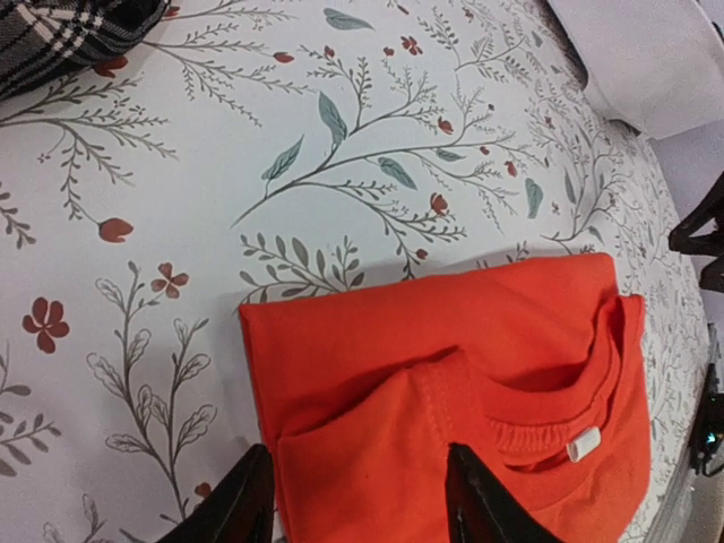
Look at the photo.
### Keeping the white label where it is, which way must the plaid garment at (69, 33) be moved to reach it, right or left?
Right.

### In this wrist-camera shot, is the orange cloth at (501, 361) to the right or the left of the plaid garment at (69, 33)?
Right.

### Tell me if the plaid garment at (69, 33) is up or down from the white label in this photo.
Up.

### The plaid garment at (69, 33) is staying where it is; to get the white label there, must it go farther from the camera or closer to it?
Closer.

### Determine whether a 5 inches forward translation of the gripper leaves the fingertips short of the point level with the orange cloth at (501, 361). (yes/no)
No.

### Direction in the image for moving the orange cloth at (501, 361) to the plaid garment at (69, 33)? Answer up or down.
Up.

